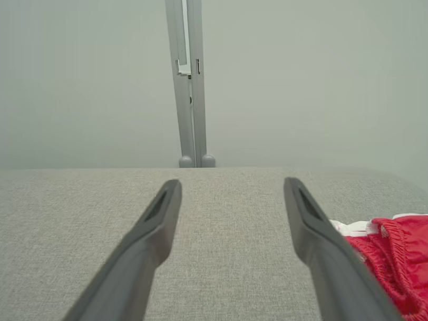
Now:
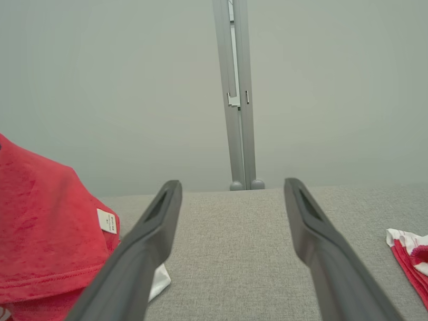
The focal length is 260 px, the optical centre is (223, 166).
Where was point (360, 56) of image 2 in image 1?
[316, 32]
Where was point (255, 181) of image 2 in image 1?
[205, 156]
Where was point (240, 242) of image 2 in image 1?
hidden
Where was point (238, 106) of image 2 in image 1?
[188, 74]
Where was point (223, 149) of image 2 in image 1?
[172, 122]
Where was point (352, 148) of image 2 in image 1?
[302, 127]
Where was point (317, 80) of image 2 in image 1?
[271, 54]
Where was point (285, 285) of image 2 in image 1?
[201, 276]
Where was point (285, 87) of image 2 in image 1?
[239, 59]
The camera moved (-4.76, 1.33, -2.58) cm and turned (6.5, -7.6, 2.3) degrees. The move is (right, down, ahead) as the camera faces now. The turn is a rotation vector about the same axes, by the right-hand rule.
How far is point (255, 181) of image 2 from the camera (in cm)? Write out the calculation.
In image 1: (205, 156)
Lens distortion: small
With the camera's turn undone = (205, 156) rotated by (-6.5, 7.6, -2.3) degrees = (240, 186)
Disparity in x = 240 - 255 = -15 px
Pixels from centre = 240 - 223 = 17 px
Depth = (focal length * move right - pixels from centre * move ahead) / disparity = (260 * (-4.76) - 17 * (-2.58)) / (-15) = (-1237.6 - (-43.86)) / (-15) = -1193.74 / (-15) = 79.6 cm
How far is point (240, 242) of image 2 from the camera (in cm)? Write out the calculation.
In image 1: hidden, so can't triangulate
Depth by eye: about 33.2 cm
